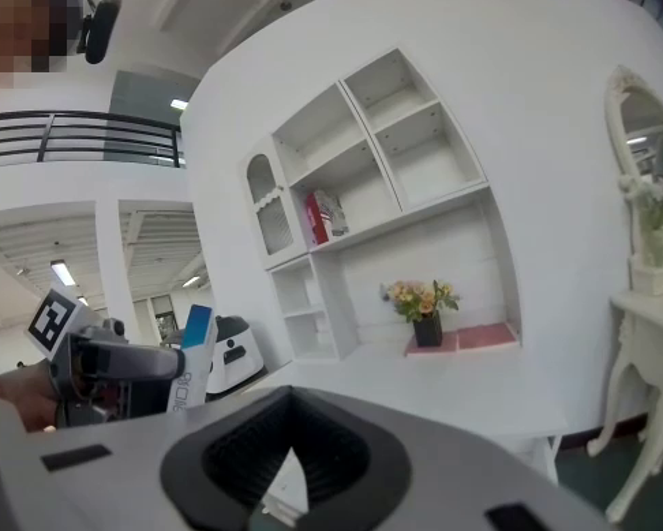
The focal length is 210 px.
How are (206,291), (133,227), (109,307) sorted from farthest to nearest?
1. (206,291)
2. (133,227)
3. (109,307)

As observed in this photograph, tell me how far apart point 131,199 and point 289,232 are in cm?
167.1

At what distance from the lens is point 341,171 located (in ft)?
2.978

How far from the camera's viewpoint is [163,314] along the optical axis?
4.911 meters

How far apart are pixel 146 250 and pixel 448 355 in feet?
12.721

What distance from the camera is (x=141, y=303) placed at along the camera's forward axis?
4.434 metres

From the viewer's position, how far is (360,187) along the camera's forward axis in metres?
0.982

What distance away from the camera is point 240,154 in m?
1.366

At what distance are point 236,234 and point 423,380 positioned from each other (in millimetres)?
1488

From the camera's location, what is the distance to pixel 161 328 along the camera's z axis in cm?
475.3

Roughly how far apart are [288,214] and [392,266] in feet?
1.713

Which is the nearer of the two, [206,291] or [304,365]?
[304,365]

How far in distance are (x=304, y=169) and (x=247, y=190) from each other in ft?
1.061

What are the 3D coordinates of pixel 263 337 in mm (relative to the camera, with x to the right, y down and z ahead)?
(-508, 549, 1446)

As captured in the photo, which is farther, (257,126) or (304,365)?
(257,126)

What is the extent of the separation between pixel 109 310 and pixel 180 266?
11.720 ft

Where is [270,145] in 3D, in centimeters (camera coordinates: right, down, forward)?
(-27.6, -58.8, 91.1)

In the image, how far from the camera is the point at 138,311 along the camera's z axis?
169.69 inches

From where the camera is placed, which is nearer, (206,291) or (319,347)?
(319,347)

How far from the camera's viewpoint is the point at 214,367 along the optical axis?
3.068 feet

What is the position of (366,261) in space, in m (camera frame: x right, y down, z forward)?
(0.169, -0.021, 1.008)

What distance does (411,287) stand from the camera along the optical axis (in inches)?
26.04

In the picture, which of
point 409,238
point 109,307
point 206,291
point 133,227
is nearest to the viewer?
point 409,238
